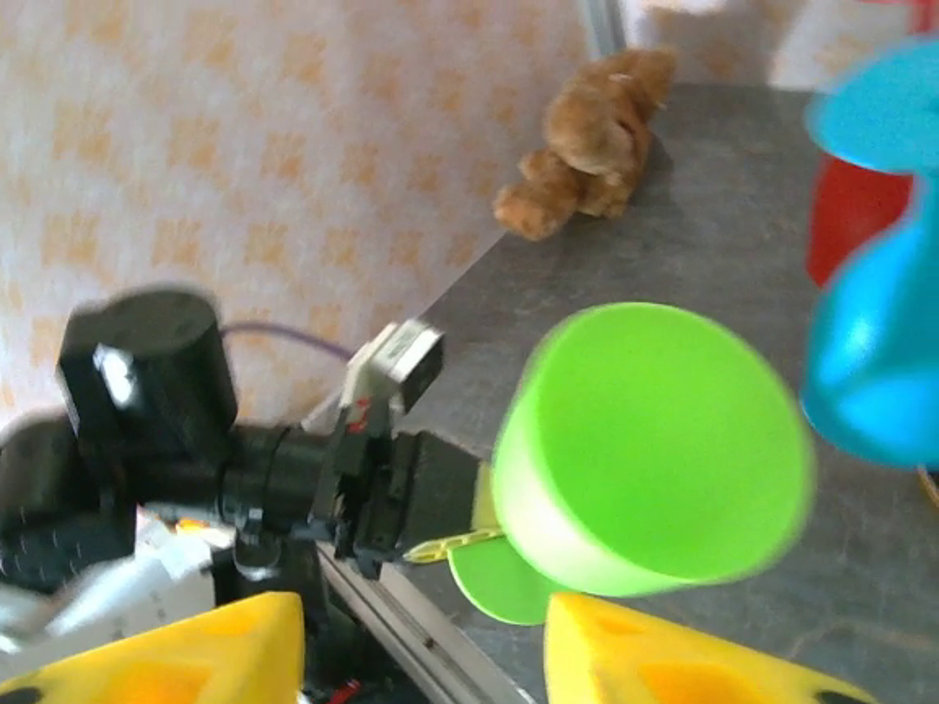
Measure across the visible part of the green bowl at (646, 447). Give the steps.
True size ≈ 7.9 cm
Edges: (588, 311), (651, 592)
Size in the image = √((651 − 588)² + (592 − 311)²) = 288 px
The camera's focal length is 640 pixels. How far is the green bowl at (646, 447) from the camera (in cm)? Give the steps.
Distance = focal length × true size / size in the image = 640 × 7.9 / 288 = 17.6 cm
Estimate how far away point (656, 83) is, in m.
0.658
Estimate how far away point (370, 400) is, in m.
0.317
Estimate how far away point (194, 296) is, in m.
0.297
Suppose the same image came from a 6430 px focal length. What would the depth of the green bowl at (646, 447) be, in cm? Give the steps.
Distance = focal length × true size / size in the image = 6430 × 7.9 / 288 = 176.4 cm
